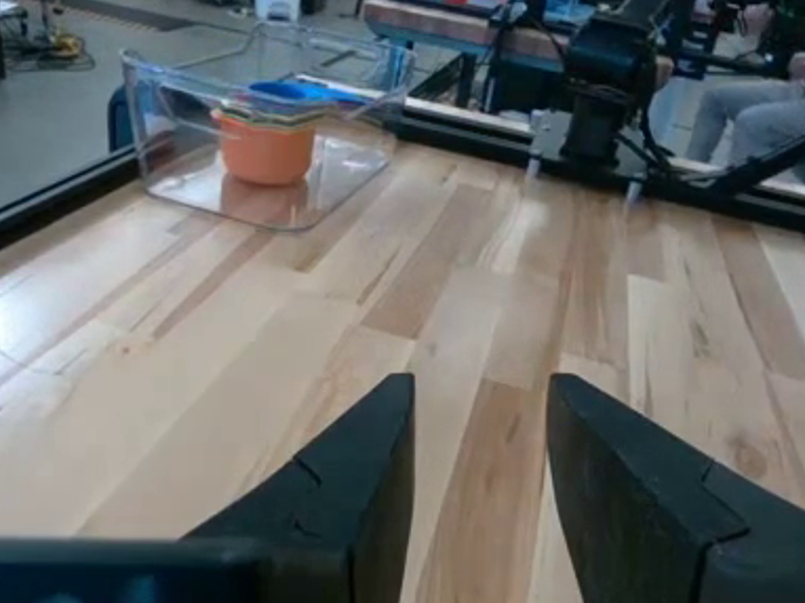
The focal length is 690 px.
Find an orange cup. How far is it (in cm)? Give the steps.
Position in the image: (266, 152)
Endpoints: (222, 146), (311, 158)
Apparent size = √((311 - 222)² + (158 - 146)²) = 90 px
Actual size ≈ 6.8 cm
Distance = focal length · actual size / apparent size = 690 · 6.8 / 90 = 52.1 cm
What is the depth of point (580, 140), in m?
0.719
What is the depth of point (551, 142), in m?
0.740
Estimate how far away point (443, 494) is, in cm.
31.8
